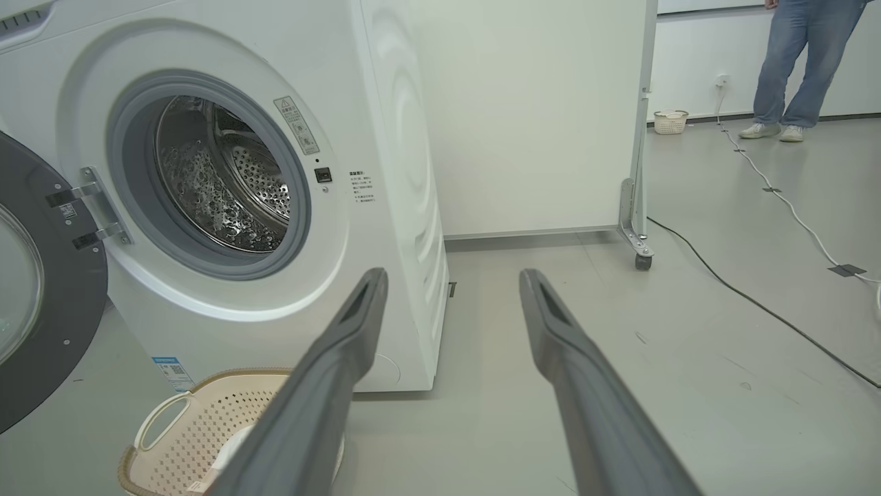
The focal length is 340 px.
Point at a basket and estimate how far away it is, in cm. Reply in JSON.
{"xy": [228, 400], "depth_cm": 64.3}
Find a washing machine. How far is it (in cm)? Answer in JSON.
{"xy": [135, 167], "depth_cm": 53.4}
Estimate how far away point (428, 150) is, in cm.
88.7
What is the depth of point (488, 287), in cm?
105.0
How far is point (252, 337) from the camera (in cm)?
64.7
